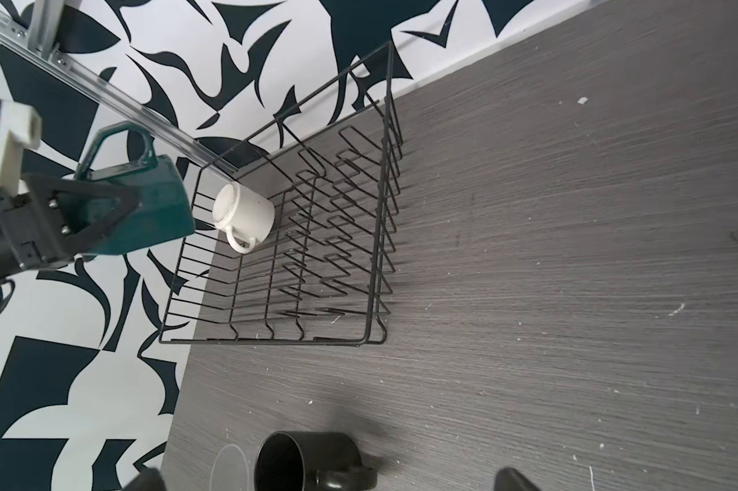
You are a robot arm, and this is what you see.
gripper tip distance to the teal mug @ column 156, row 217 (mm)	324
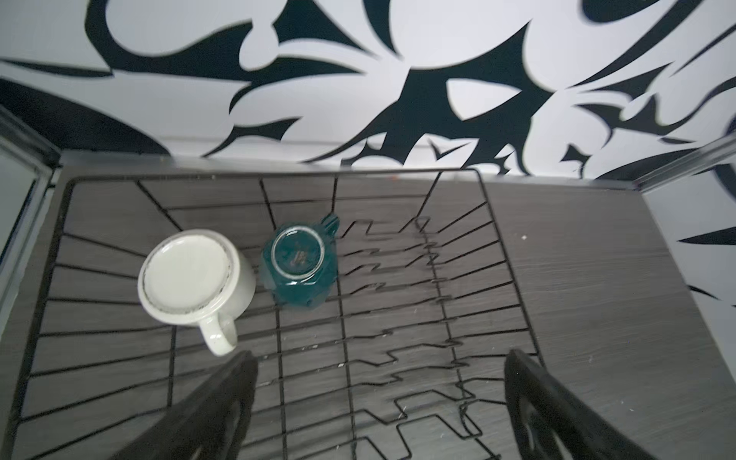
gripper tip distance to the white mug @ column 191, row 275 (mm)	216
